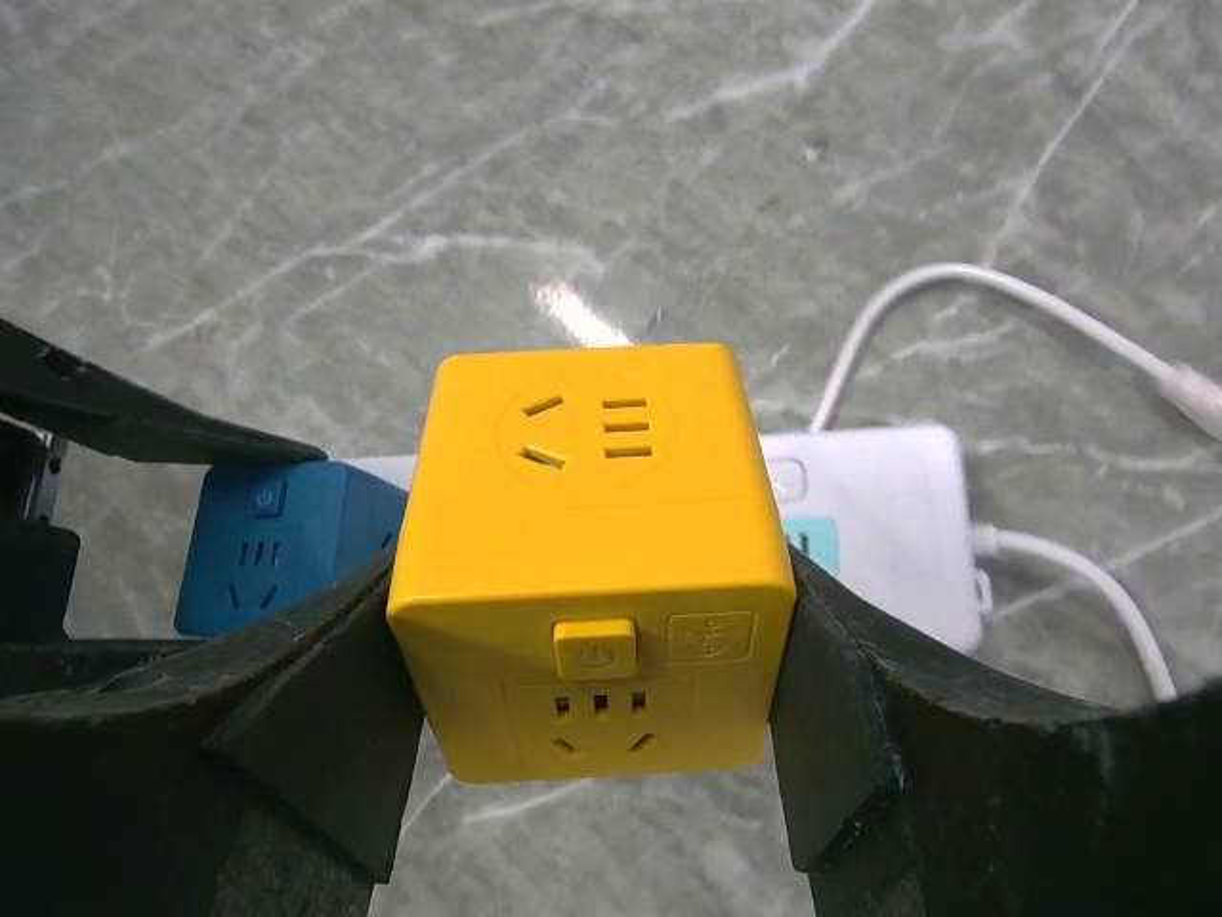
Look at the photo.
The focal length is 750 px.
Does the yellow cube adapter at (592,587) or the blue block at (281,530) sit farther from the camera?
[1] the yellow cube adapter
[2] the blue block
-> 2
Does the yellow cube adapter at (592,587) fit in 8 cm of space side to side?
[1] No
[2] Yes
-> 2
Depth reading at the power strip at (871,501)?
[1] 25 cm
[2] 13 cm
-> 1
